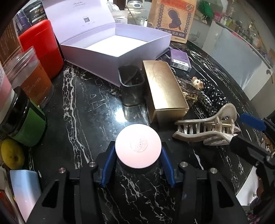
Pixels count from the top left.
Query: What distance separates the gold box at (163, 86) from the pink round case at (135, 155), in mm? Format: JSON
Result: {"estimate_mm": 91}
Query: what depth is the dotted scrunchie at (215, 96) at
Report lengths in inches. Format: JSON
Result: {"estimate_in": 5.4}
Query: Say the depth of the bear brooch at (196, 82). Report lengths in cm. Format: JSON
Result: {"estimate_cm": 14.6}
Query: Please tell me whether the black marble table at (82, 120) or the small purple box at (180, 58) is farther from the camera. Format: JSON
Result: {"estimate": "small purple box"}
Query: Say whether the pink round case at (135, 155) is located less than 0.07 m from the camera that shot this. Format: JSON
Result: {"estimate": false}
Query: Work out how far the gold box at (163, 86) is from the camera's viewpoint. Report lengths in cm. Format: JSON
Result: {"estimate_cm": 13.1}
